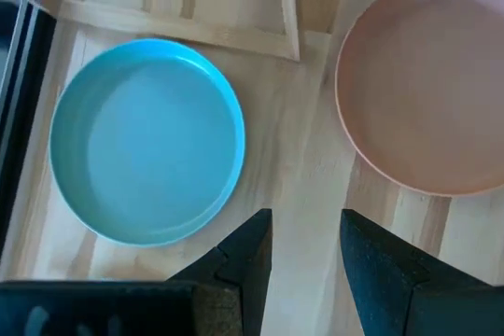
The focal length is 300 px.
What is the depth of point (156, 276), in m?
0.28
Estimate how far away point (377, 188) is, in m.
0.27
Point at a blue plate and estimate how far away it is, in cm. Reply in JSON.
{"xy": [146, 153], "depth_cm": 28.8}
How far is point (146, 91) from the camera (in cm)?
29.0
